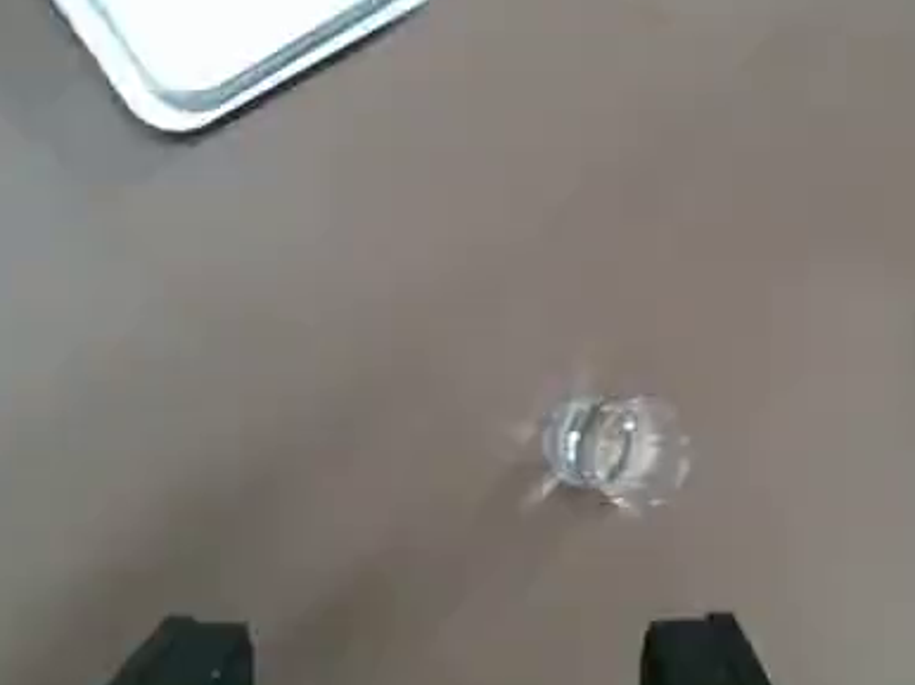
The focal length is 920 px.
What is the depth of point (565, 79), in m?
0.463
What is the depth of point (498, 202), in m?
0.448
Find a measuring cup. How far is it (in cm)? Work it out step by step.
Pixel: (617, 451)
Endpoints: (615, 397), (615, 506)
Apparent span = 506 - 397 = 109 px
Physical span: about 5.7 cm
Depth = focal length * physical span / apparent span = 920 * 5.7 / 109 = 48.1 cm
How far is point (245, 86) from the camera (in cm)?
36.9
